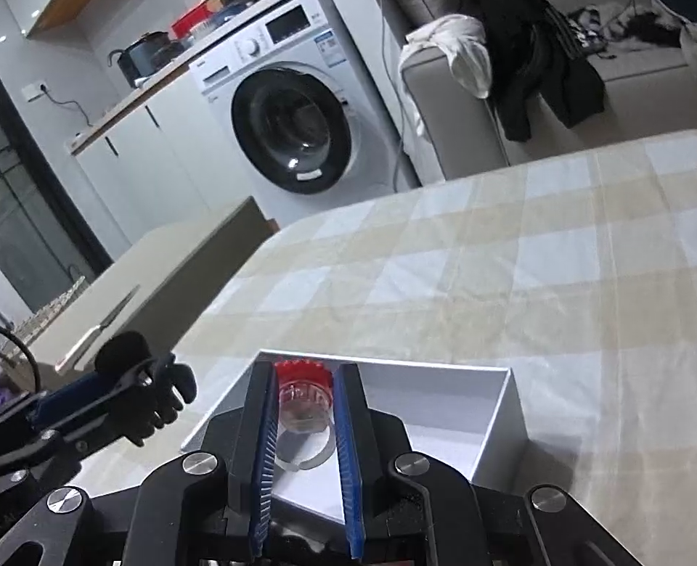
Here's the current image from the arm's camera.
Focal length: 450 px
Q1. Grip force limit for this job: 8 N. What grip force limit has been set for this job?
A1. The grip force limit is set to 8 N.

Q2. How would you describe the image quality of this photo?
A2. Slightly soft and grainy

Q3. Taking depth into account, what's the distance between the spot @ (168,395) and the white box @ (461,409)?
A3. 16 centimeters

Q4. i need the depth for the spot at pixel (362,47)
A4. 123 centimeters

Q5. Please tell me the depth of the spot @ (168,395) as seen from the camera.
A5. 18 centimeters

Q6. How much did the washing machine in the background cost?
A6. The photo can't show what the washing machine cost, so I can't tell.

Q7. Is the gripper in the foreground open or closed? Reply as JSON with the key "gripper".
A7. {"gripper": "open"}

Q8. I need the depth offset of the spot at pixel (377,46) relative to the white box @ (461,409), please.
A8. 97 centimeters

